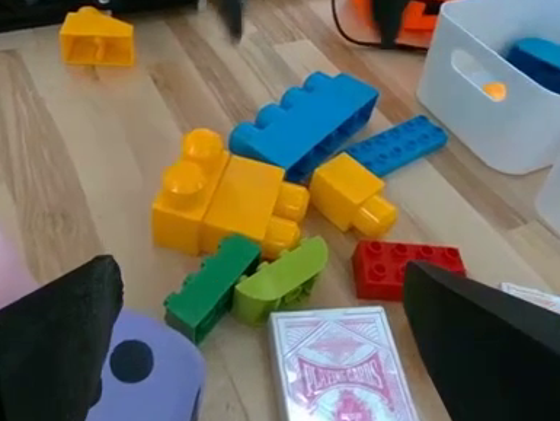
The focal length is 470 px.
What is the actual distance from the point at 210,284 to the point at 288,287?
0.044 metres

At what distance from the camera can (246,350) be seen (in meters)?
0.269

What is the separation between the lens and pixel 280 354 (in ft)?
0.829

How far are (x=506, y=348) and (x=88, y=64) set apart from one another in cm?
42.6

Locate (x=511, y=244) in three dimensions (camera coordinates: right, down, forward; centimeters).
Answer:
(16.0, 2.3, 35.5)

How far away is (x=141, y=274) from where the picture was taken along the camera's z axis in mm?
288

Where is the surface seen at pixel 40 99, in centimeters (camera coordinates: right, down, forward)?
(-20.2, -9.3, 37.4)

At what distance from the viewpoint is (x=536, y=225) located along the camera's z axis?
371mm

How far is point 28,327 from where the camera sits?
67mm

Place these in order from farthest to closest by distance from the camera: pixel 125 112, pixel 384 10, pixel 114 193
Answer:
pixel 125 112 > pixel 114 193 > pixel 384 10

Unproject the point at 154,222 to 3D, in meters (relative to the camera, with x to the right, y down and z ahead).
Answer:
(-0.078, 0.007, 0.287)

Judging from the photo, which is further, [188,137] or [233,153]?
[233,153]

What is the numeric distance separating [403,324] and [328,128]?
0.146 m

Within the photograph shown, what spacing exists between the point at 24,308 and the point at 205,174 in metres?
0.219

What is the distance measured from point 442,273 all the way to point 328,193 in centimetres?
22.8

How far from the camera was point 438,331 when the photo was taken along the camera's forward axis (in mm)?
97

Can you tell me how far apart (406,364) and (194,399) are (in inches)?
5.73

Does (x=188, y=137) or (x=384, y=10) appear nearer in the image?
(x=384, y=10)

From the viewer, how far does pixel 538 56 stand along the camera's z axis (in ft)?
1.494

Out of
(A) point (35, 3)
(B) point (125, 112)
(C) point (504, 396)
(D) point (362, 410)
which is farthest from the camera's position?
(A) point (35, 3)

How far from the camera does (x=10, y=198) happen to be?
1.003 feet

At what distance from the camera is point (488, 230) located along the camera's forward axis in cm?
36.0

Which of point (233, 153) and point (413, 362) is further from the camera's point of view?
point (233, 153)
